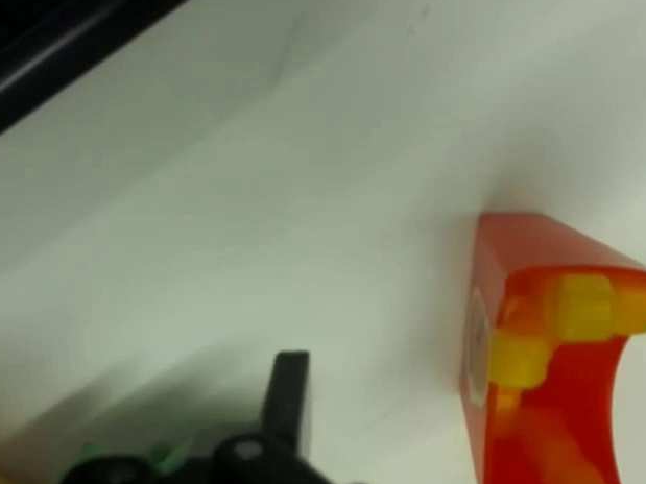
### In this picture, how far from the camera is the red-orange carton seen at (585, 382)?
7.8 inches.

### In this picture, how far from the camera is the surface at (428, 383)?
9.4 inches.

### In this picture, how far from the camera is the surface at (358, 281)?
9.0 inches.

